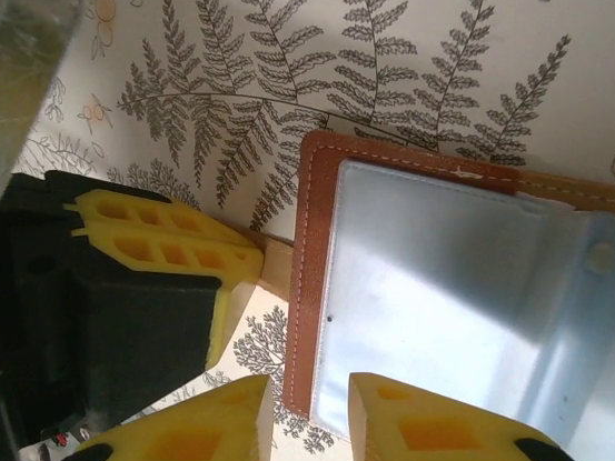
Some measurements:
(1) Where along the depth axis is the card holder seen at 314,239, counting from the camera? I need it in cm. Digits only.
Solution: 13.5
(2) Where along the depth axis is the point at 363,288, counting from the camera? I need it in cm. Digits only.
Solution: 13.0
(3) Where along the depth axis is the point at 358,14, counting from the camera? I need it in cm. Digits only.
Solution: 11.3
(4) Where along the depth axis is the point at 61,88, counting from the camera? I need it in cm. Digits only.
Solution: 19.8
